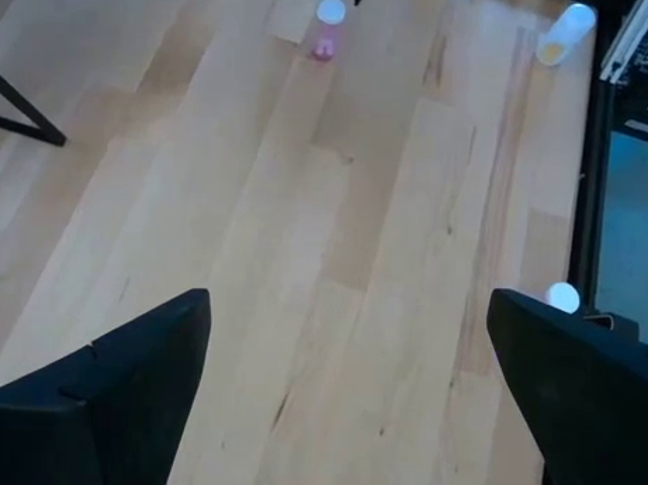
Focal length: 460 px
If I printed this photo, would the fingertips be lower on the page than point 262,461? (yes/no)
no
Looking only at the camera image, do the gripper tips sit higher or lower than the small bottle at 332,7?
lower
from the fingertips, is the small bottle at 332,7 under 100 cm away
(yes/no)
yes
